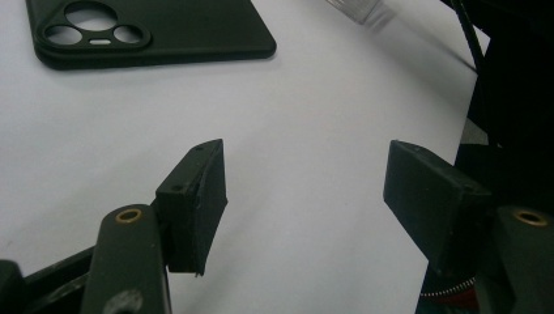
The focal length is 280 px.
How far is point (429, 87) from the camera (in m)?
0.314
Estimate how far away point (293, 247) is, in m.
0.165
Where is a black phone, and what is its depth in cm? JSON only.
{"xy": [150, 33], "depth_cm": 19.5}
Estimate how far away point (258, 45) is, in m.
0.232
